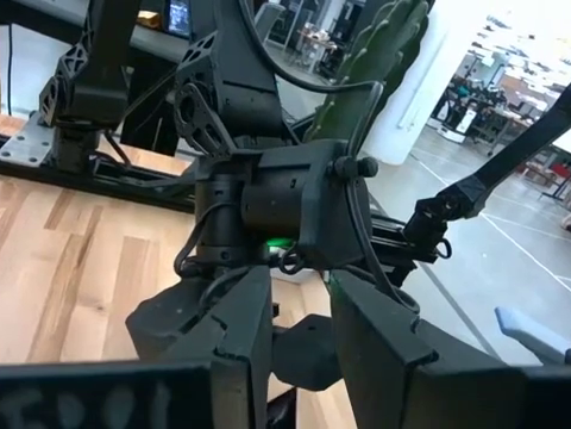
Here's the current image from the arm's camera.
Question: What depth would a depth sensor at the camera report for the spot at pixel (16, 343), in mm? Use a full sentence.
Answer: In camera coordinates, the spot at pixel (16, 343) has a depth of 302 mm.

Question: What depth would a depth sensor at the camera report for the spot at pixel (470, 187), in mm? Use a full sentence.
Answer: In camera coordinates, the spot at pixel (470, 187) has a depth of 710 mm.

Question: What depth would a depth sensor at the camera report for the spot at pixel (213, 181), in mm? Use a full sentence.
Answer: In camera coordinates, the spot at pixel (213, 181) has a depth of 267 mm.

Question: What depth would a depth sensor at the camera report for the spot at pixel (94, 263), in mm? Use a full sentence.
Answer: In camera coordinates, the spot at pixel (94, 263) has a depth of 408 mm.

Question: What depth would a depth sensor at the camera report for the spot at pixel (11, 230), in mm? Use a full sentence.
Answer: In camera coordinates, the spot at pixel (11, 230) has a depth of 400 mm.

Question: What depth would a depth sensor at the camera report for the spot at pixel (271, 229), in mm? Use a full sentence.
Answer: In camera coordinates, the spot at pixel (271, 229) has a depth of 241 mm.

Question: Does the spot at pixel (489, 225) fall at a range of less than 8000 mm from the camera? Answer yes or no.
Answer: yes

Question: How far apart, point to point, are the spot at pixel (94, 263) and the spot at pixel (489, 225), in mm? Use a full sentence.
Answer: From the spot at pixel (94, 263) to the spot at pixel (489, 225) it is 4171 mm.

